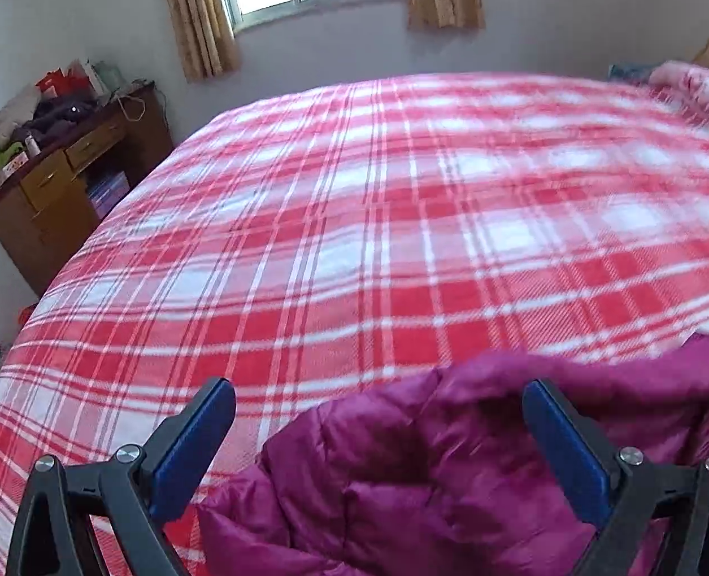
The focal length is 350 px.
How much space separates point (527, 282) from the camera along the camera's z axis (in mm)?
254

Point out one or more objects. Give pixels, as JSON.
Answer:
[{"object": "wooden dresser", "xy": [63, 178]}]

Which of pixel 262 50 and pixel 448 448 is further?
pixel 262 50

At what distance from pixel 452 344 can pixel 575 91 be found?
0.806 m

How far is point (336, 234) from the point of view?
0.344 m

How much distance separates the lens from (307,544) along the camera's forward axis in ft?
0.437

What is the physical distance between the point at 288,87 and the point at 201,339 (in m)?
1.760

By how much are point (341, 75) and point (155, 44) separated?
1.171 meters

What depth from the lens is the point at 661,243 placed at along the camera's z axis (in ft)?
0.795

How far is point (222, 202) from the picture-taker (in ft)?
1.520

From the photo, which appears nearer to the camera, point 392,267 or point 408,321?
point 408,321

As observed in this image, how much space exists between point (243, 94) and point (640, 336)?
2020 millimetres

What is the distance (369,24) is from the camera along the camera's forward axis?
4.455ft

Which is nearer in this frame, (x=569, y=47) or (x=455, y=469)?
(x=455, y=469)

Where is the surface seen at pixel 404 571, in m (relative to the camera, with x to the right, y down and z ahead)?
(0.019, 0.127, 0.116)

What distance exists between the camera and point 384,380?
220 mm

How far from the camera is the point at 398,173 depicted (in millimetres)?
415

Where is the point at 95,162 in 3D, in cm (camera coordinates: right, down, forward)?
(-140.6, -65.1, 139.2)
